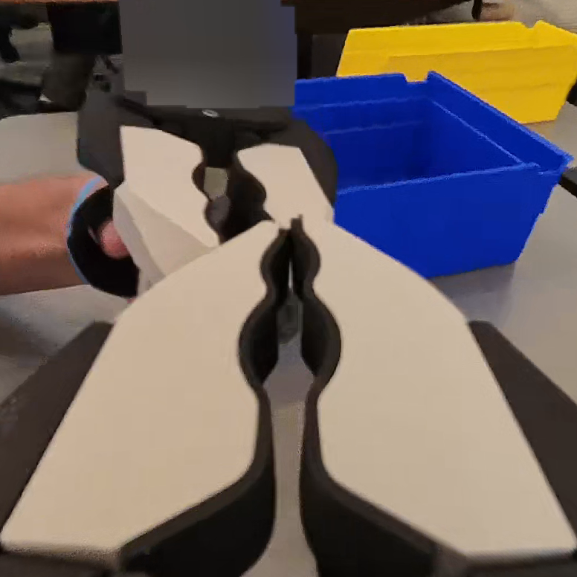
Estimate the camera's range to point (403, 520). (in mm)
Maybe 67 mm.
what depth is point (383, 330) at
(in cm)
The camera is 9.4 cm from point (383, 330).
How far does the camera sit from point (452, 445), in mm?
Close to 76 mm.
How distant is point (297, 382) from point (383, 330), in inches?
I'd say 12.2 in.
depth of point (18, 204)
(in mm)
The camera is 372 mm from point (18, 204).
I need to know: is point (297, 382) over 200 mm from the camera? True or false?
true
